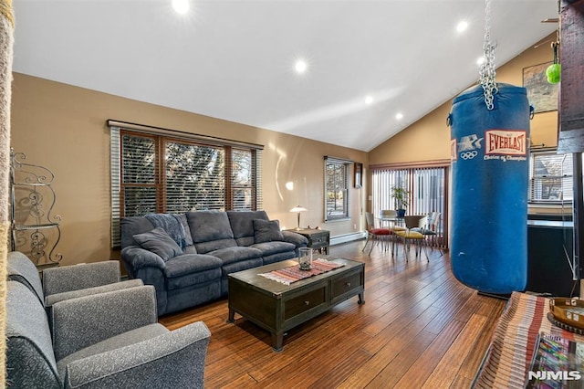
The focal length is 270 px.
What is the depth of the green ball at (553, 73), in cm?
146.3
